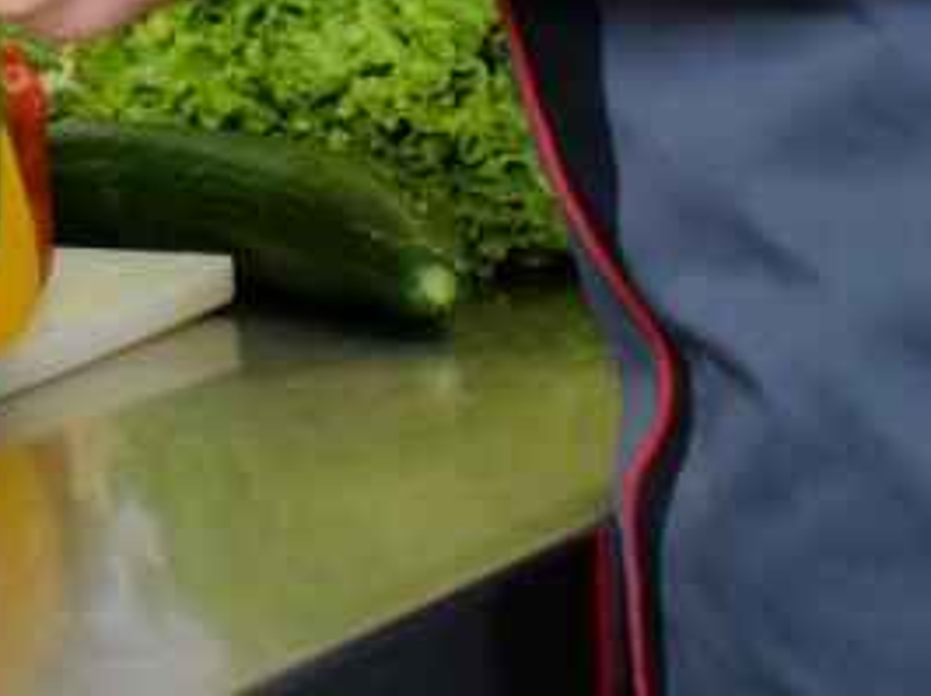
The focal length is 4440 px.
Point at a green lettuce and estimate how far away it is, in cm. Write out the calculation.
Location: (344, 64)
Opposite edges: (36, 50), (519, 113)
Size in pixels = √((519 - 36)² + (113 - 50)²) = 487 px
True size ≈ 18.2 cm
Distance from the camera = focal length × true size / size in pixels = 4440 × 18.2 / 487 = 165.9 cm
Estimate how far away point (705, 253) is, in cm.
122.0
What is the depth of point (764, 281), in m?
1.206
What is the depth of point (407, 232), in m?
1.598
